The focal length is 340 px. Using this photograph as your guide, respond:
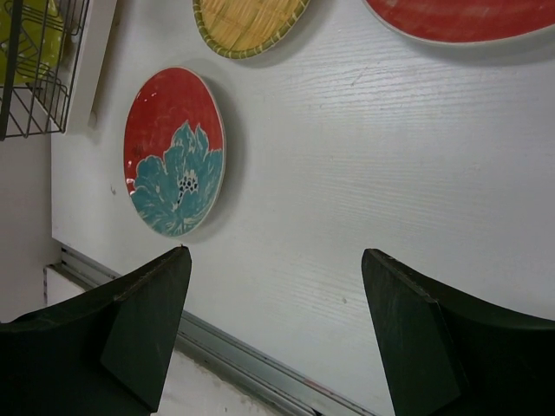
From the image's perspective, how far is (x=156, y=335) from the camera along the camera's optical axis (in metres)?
0.109

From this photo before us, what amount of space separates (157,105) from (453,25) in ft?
1.154

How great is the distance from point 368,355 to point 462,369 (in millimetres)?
256

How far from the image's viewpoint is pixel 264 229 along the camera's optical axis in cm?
36.8

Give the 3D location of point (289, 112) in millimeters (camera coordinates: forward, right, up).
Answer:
(339, 15, 94)

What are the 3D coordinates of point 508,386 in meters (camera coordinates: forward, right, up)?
(0.057, 0.040, -0.031)

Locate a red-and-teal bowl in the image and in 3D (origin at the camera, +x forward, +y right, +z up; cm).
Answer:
[173,152], at (44.2, -13.0, 7.1)

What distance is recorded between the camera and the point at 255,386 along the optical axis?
394mm

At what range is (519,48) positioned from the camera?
0.728ft

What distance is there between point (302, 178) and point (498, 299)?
0.612ft

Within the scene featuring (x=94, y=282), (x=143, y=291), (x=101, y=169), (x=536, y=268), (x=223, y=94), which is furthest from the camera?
(x=94, y=282)

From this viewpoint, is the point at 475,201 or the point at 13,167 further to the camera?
the point at 13,167

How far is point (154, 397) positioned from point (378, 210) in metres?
0.227

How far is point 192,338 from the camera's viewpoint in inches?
18.20

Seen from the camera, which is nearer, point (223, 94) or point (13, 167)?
point (223, 94)

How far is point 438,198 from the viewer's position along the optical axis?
25.8 cm

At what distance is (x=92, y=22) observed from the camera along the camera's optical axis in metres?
0.492

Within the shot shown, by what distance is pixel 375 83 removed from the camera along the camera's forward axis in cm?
28.4
